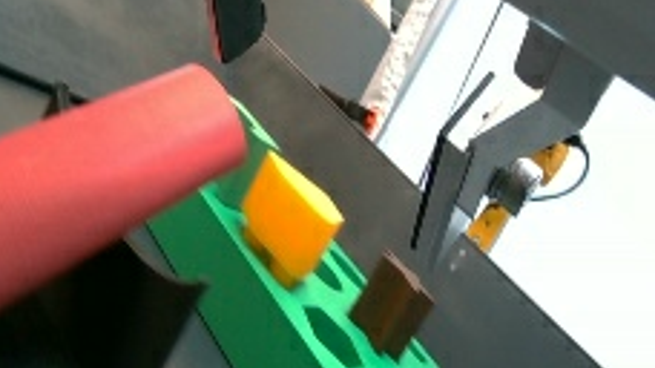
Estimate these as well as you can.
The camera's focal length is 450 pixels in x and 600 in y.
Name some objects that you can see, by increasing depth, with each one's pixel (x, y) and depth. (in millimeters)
yellow block: [291, 219]; 315 mm
brown block: [392, 306]; 359 mm

